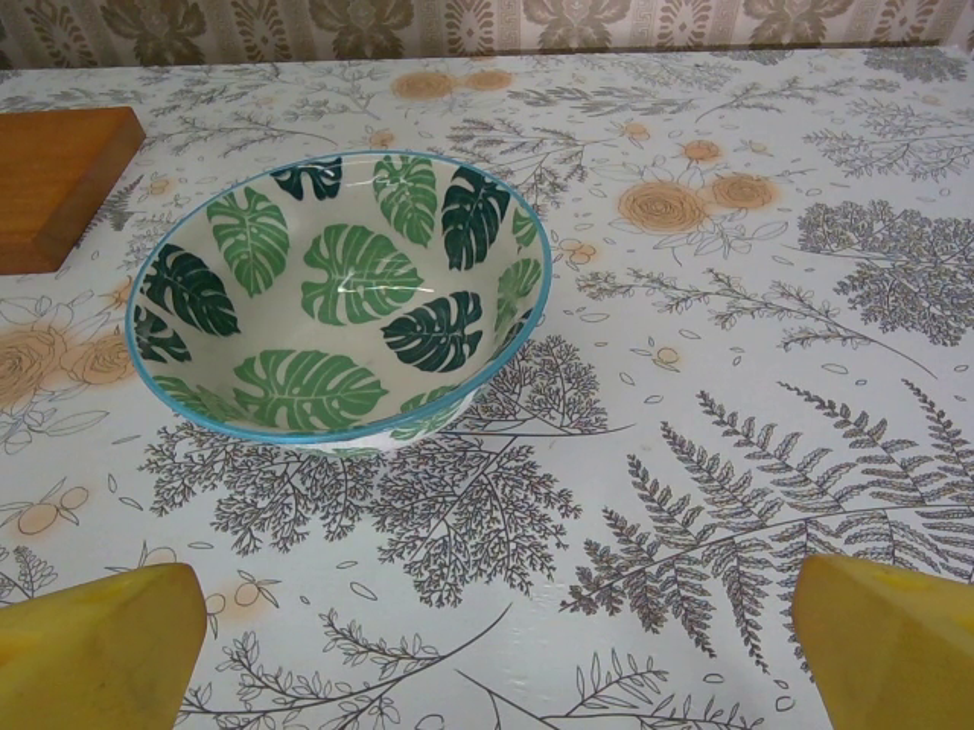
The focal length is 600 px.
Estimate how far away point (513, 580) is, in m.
0.167
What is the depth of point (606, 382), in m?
0.211
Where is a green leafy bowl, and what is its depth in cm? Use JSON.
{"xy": [332, 304], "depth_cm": 22.0}
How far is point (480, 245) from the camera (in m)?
0.206
